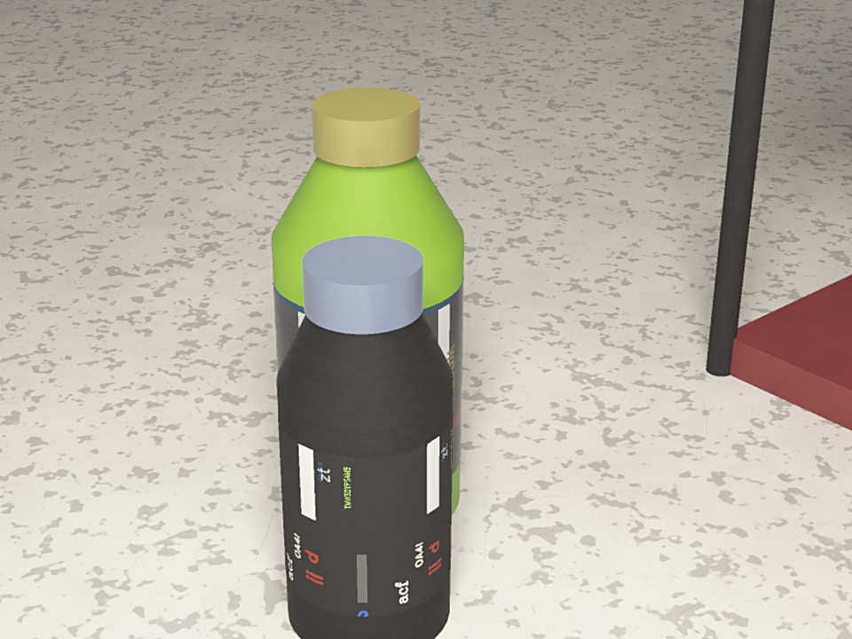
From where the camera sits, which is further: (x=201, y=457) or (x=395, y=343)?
(x=201, y=457)

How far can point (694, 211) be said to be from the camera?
664 millimetres

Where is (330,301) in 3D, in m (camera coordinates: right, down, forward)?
(-0.023, -0.004, 0.344)

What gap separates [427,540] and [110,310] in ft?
0.80

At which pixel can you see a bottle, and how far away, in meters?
(366, 449), 0.351 meters

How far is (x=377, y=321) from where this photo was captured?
344 millimetres

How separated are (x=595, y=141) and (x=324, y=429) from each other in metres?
0.43

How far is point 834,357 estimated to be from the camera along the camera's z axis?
504mm

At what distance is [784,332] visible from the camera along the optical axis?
0.52 metres

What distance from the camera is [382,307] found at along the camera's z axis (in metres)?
0.34

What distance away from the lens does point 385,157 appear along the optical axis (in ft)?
1.27

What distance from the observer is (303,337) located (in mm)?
356

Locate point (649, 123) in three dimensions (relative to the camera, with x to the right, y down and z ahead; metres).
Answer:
(0.122, -0.107, 0.777)

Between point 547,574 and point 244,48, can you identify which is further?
point 244,48

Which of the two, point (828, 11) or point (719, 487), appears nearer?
point (719, 487)

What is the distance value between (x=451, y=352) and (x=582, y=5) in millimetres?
644

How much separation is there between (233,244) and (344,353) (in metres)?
0.29

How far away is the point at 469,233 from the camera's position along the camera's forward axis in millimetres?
640
